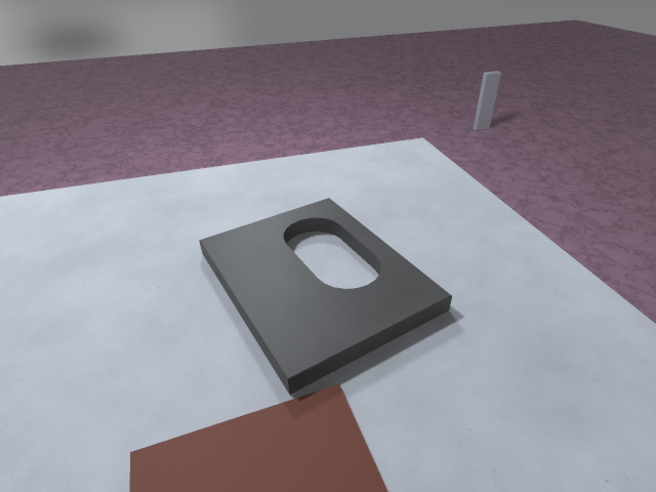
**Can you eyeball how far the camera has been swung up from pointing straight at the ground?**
About 54°.

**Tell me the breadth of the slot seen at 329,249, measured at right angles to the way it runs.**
About 46 millimetres.

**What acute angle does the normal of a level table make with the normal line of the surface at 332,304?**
About 0°.

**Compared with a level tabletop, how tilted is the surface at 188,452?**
About 0°.

